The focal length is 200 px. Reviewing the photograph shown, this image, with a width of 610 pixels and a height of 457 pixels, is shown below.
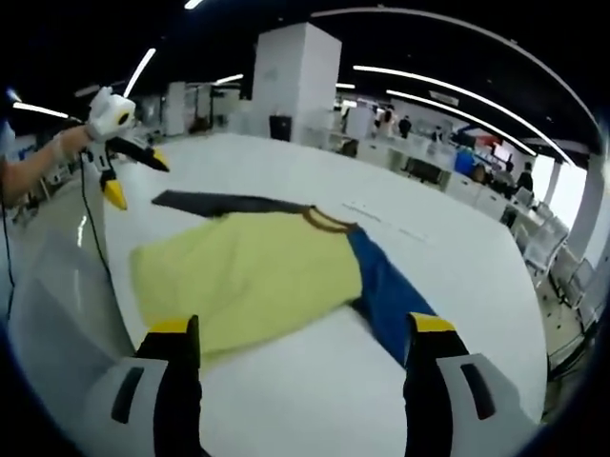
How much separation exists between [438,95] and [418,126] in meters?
2.605

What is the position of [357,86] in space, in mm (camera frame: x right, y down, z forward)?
(2164, -5467, 6100)

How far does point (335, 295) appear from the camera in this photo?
0.286 m

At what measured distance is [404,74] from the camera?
3322 mm

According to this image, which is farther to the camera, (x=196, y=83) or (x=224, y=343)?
(x=196, y=83)

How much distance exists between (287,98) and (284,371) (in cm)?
319.4

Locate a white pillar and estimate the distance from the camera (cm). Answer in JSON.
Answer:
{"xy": [297, 81], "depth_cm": 235.7}

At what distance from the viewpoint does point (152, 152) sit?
0.916ft

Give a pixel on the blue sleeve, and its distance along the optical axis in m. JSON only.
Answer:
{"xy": [386, 290], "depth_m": 0.298}

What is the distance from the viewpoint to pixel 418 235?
1.525 ft

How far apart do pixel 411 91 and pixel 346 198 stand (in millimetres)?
7497

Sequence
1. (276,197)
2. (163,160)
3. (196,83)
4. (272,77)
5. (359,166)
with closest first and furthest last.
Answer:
(163,160) → (276,197) → (359,166) → (272,77) → (196,83)

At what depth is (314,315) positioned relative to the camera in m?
0.252

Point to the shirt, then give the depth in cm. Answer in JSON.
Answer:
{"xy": [248, 276], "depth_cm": 29.8}

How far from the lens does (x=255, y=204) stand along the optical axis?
0.505m

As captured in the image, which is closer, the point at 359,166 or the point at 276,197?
the point at 276,197

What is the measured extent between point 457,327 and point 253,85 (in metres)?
3.874

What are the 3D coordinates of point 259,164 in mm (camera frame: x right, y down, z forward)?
(-179, -280, 830)

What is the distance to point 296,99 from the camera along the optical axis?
2490 millimetres

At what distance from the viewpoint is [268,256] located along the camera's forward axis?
0.346 meters
